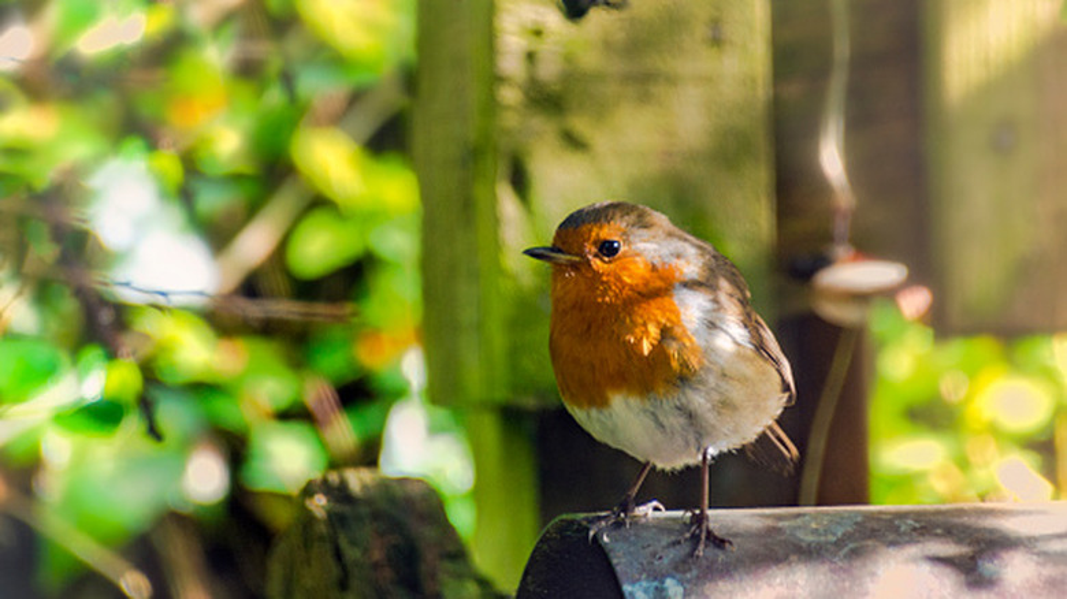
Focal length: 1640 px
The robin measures 0.07 m across.
